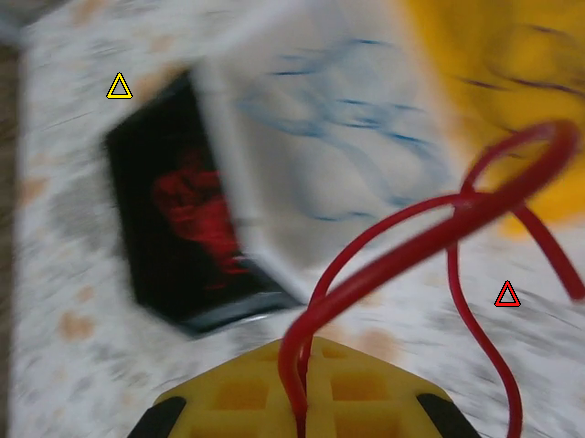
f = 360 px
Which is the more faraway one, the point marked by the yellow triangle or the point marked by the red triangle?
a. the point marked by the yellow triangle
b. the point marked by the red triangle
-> a
